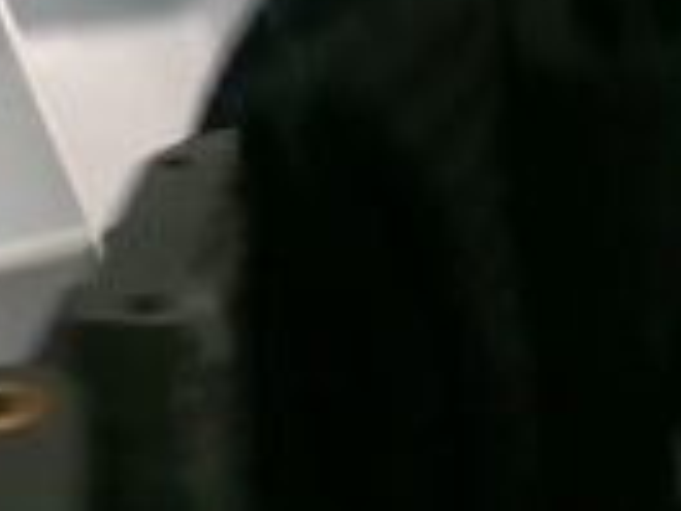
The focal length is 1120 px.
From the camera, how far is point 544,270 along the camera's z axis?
0.277ft

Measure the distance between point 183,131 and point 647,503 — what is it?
133mm

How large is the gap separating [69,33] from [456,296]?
143mm

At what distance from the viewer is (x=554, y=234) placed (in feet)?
0.27

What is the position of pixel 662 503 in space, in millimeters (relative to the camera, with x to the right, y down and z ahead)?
(26, 20, 90)

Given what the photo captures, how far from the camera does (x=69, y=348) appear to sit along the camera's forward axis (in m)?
0.07

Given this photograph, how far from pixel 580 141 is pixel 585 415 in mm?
22

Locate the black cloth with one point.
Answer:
(487,74)

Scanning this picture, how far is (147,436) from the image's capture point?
0.07 m

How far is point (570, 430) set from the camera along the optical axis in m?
0.09

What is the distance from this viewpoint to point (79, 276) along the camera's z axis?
12.8cm

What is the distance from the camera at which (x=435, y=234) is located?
82 mm

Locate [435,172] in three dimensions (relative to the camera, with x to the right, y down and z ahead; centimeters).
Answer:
(0.7, -0.6, 8.1)

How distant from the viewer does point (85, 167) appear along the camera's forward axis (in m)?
0.19
